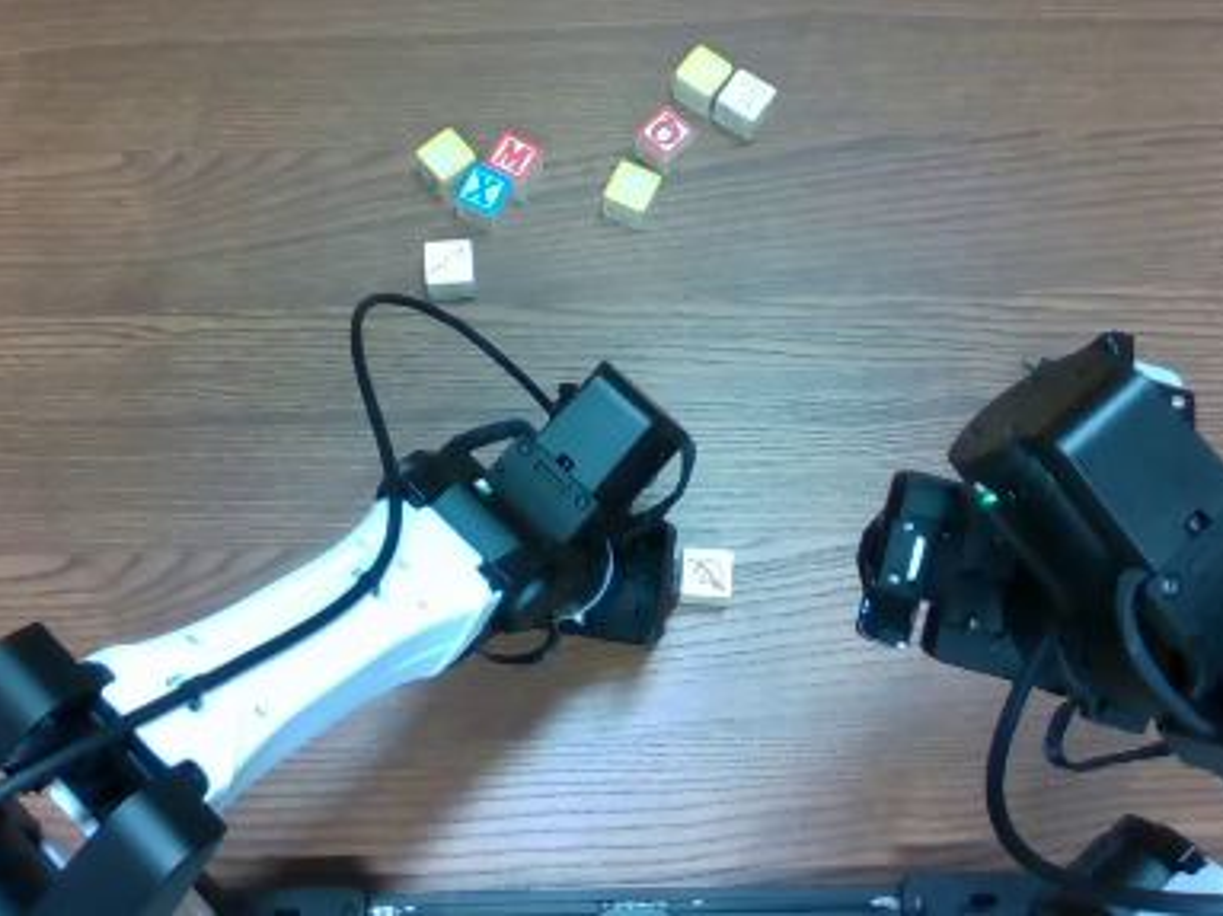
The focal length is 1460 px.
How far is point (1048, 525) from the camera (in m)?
0.438
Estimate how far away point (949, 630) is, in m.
0.533
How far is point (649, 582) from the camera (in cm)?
76.0
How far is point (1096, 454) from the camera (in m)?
0.411
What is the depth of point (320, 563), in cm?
54.5
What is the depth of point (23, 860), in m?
0.464
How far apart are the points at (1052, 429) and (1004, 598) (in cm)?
14.0
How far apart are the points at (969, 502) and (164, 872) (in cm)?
30.9
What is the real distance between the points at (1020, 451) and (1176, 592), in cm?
5.7
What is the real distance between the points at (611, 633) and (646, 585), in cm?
3.1
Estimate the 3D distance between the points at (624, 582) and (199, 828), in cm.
36.7
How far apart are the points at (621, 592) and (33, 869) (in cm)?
36.6
